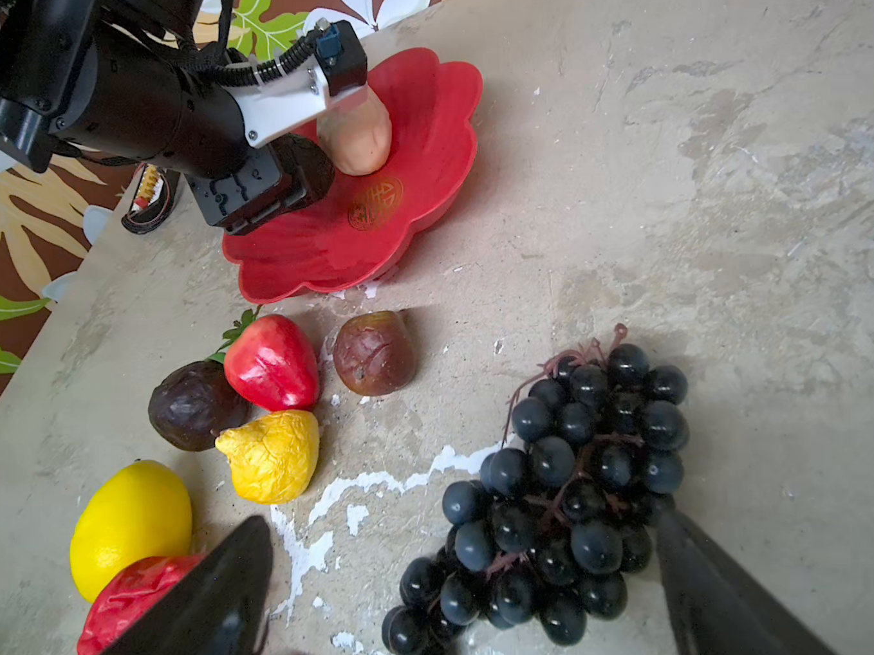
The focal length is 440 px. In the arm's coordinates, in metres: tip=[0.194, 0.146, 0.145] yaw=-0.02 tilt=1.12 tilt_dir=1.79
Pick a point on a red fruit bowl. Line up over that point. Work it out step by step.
Red fruit bowl: at (432, 111)
Where the gripper would land: (563, 570)
Error right in the picture ≈ -0.070 m
Error up in the picture ≈ 0.322 m
Picture right, in the arm's axes = (cos(yaw), sin(yaw)) = (cos(-0.02), sin(-0.02)) = (1.000, -0.020)
Picture up, in the arm's axes = (-sin(yaw), cos(yaw)) = (0.020, 1.000)
Move = error right × picture right + error up × picture up = -0.070 × (1.000, -0.020) + 0.322 × (0.020, 1.000) = (-0.064, 0.323) m
New position = tip + move = (0.194, 0.146) + (-0.064, 0.323) = (0.130, 0.469) m
Length of the move = √((-0.064)² + 0.323²) = 0.329 m
Lined up already (within 0.02 m)? 0.329 ≥ 0.02, so no
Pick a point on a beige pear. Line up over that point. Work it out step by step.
Beige pear: at (358, 138)
Where the gripper would land: (563, 570)
Error right in the picture ≈ -0.128 m
Error up in the picture ≈ 0.296 m
Picture right, in the arm's axes = (cos(yaw), sin(yaw)) = (cos(-0.02), sin(-0.02)) = (1.000, -0.020)
Picture up, in the arm's axes = (-sin(yaw), cos(yaw)) = (0.020, 1.000)
Move = error right × picture right + error up × picture up = -0.128 × (1.000, -0.020) + 0.296 × (0.020, 1.000) = (-0.122, 0.299) m
New position = tip + move = (0.194, 0.146) + (-0.122, 0.299) = (0.072, 0.445) m
Length of the move = √((-0.122)² + 0.299²) = 0.323 m
Lined up already (within 0.02 m)? 0.323 ≥ 0.02, so no
